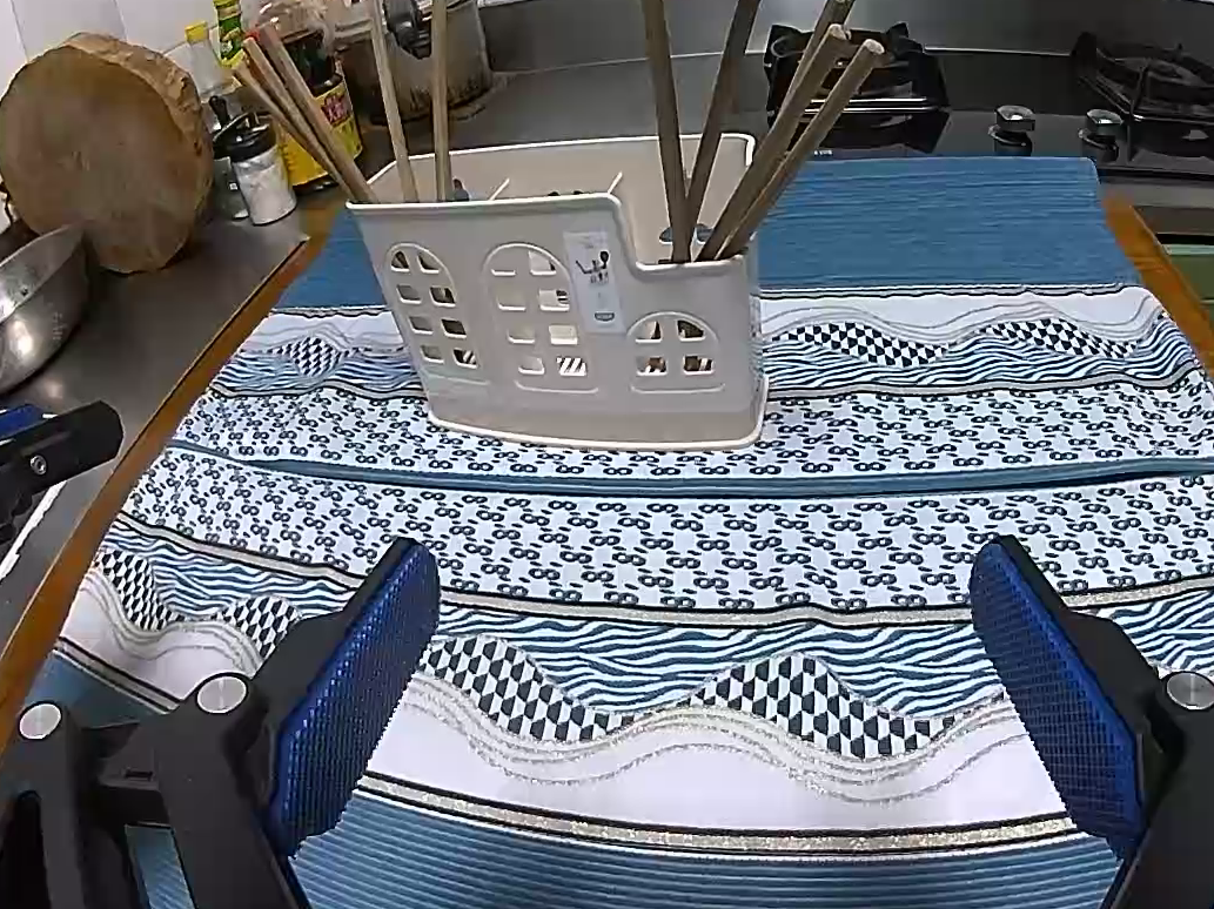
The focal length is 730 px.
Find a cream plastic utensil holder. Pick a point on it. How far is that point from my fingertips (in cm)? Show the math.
Where the fingertips would meet: at (705, 549), depth: about 12.9 cm
Cream plastic utensil holder: at (535, 300), depth: about 32.5 cm
Ahead = object depth - fingertip depth = 32.5 - 12.9 = 19.6 cm
Right of the fingertips: about -7.6 cm
Down from the fingertips: about -5.9 cm
Total distance = sqrt(ahead^2 + right^2 + down^2) = sqrt(19.6^2 + (-7.6)^2 + (-5.9)^2) = 21.8 cm
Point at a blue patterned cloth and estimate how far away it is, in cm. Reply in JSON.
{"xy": [704, 793], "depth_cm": 23.2}
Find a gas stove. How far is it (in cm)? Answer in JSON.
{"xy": [1135, 109], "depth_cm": 73.4}
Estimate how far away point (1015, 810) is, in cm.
20.7
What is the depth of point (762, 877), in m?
0.203
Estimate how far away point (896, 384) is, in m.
0.391
